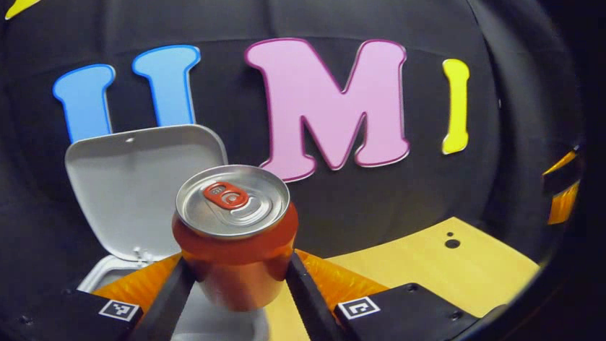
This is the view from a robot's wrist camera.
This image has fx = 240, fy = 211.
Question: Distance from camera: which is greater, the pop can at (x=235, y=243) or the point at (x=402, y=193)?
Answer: point at (x=402, y=193)

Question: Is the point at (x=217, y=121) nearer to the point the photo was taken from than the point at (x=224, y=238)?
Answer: No

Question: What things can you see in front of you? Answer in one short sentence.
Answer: I can see a drink can between my gripper fingers, a container with its lid open, a flat yellow panel and some colourful letters on dark fabric.

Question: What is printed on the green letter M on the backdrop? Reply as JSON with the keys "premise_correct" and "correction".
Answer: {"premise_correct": false, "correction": "The letter M is pink, not green, and nothing is visibly printed on it."}

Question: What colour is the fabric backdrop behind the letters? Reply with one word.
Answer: Black

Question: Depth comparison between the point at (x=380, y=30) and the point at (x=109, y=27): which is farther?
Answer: point at (x=380, y=30)

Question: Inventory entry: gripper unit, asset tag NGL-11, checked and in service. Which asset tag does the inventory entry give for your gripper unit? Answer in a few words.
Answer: Asset tag NGL-11

